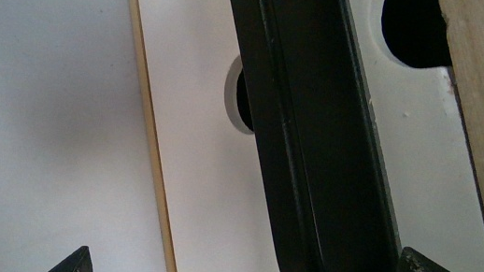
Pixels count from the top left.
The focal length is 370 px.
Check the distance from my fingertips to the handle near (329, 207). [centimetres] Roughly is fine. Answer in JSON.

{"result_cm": 3}

